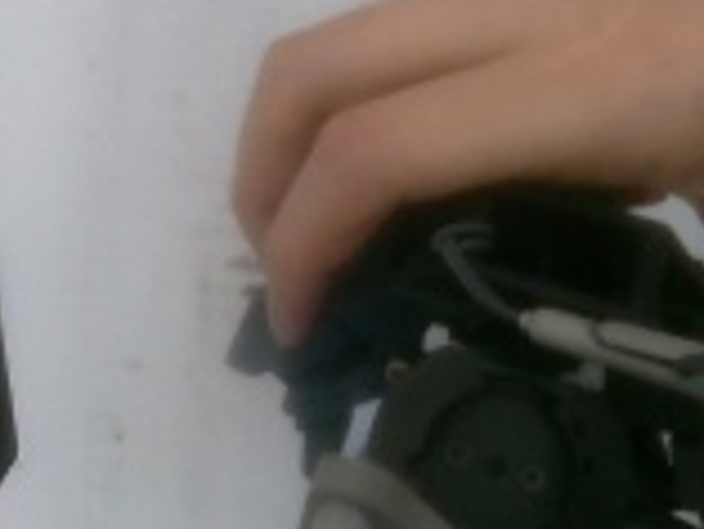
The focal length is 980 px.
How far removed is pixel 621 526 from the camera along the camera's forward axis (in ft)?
0.50

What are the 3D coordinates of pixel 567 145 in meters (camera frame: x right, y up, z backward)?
(0.037, 0.020, -0.168)

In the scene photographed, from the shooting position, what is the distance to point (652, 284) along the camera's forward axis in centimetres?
16.8

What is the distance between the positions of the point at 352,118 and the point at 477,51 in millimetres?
26

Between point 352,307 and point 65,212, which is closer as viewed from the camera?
point 352,307

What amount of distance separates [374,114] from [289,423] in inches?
9.72

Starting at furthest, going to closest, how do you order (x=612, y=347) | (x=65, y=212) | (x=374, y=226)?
(x=65, y=212) > (x=374, y=226) > (x=612, y=347)

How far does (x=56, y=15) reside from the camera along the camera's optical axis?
0.40 m

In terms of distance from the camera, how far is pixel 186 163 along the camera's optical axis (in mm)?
395

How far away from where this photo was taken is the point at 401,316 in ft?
0.61

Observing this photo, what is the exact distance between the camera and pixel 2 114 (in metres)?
0.40

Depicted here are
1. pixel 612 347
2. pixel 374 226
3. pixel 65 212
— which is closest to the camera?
pixel 612 347

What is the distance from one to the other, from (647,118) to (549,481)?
6.3cm

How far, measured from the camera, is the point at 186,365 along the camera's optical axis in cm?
40.4

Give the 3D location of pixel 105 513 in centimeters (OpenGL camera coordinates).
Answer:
(-10.6, -10.7, -41.7)

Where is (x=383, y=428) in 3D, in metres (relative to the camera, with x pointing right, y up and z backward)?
(0.005, -0.026, -0.154)

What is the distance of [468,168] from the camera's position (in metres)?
0.17

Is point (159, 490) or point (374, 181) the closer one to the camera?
point (374, 181)

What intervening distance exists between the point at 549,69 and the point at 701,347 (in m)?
0.05

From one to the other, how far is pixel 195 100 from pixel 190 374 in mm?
112

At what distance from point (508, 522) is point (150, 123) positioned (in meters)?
0.28

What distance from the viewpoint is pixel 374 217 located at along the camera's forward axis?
17.5cm

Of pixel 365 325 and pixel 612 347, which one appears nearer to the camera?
pixel 612 347
